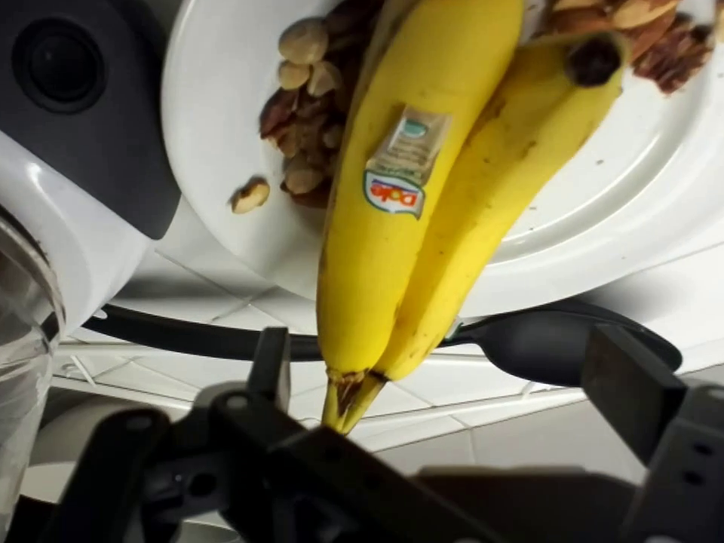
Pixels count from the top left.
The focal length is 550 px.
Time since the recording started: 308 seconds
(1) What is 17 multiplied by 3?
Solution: 51
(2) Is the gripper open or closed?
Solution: It is open
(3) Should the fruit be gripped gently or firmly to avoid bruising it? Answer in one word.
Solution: Gently
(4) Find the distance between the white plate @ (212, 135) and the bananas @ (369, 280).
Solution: roughly 2.7 in
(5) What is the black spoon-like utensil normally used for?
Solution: It is normally used for stirring or serving food.
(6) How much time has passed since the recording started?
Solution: 308 seconds
